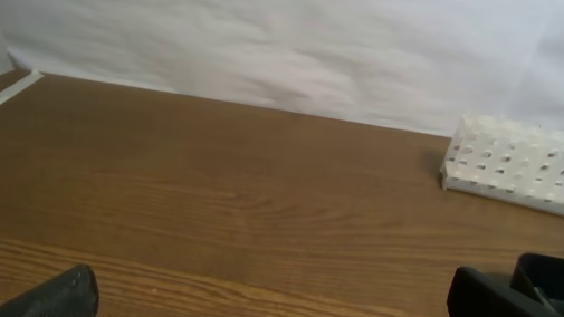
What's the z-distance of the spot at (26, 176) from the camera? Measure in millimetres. 391 millimetres
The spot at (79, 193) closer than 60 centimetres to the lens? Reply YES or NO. YES
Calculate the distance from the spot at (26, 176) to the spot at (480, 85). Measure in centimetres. 64 centimetres
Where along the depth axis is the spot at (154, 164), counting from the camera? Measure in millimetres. 443 millimetres
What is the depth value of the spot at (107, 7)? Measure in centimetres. 59 centimetres
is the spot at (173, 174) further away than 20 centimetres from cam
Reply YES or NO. YES
